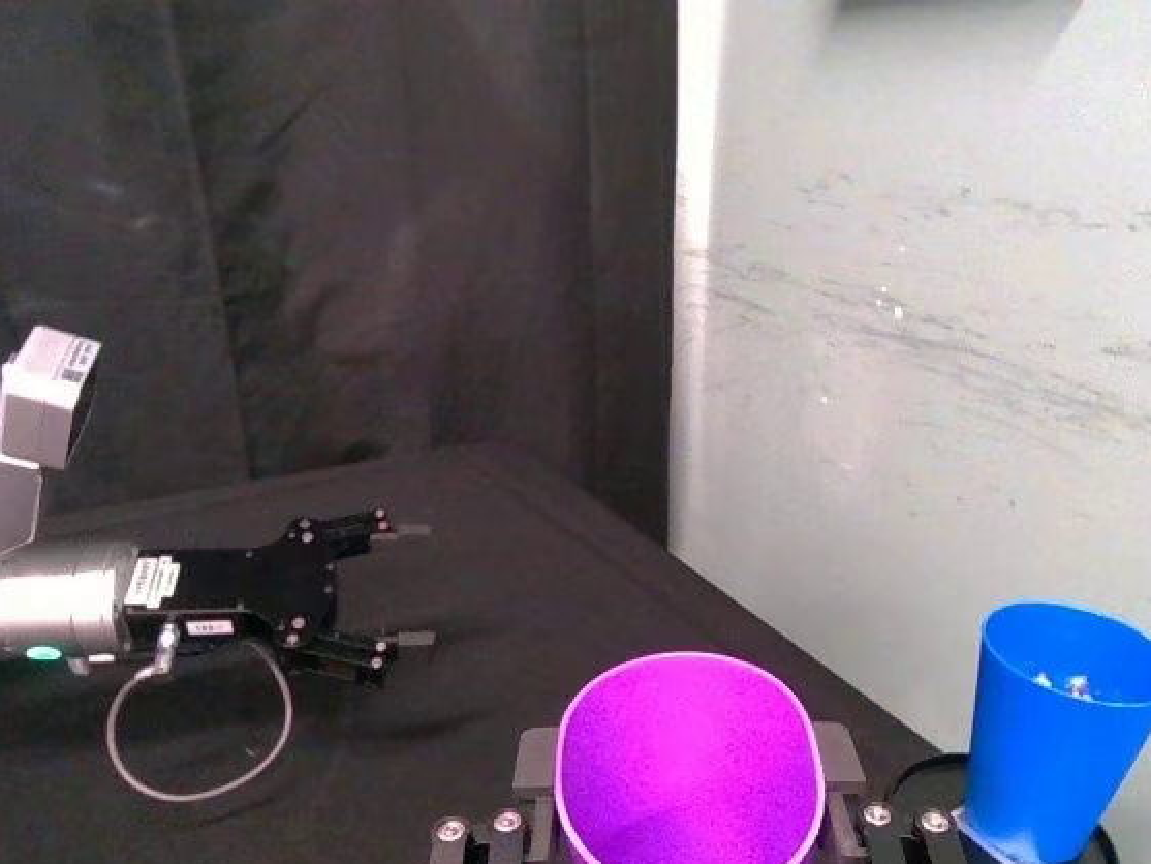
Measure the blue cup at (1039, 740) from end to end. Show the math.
Actual span ≈ 9.6 cm
Edge pixels: (988, 843), (1101, 617)
Apparent span = √((1101 − 988)² + (843 − 617)²) = 253 px
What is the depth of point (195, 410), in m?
0.779
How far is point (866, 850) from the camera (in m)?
0.137
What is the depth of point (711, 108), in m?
0.961
